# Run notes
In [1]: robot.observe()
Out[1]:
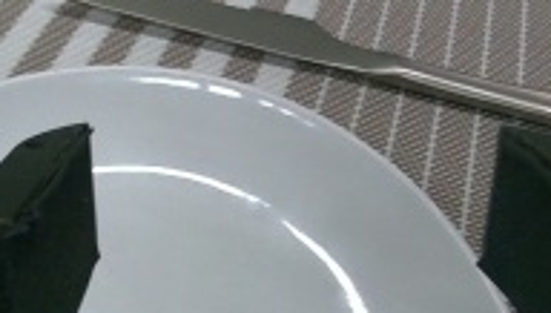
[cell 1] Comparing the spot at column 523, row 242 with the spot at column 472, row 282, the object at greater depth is the spot at column 472, row 282.
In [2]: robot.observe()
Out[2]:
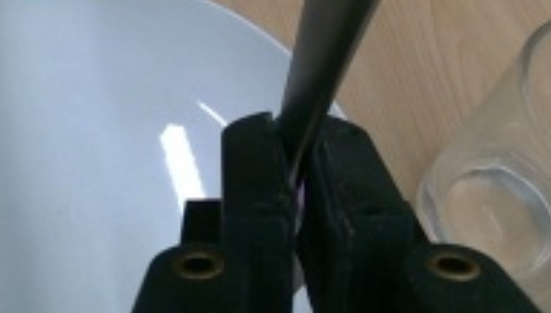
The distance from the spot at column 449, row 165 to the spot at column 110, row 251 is 5 inches.
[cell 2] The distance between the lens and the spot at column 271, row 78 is 9 inches.
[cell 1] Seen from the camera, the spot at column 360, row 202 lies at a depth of 7 inches.
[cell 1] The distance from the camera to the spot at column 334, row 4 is 9 inches.
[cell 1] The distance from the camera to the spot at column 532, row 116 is 8 inches.
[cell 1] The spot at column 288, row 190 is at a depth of 7 inches.
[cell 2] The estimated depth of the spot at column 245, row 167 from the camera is 4 inches.
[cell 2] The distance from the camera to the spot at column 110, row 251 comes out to 8 inches.
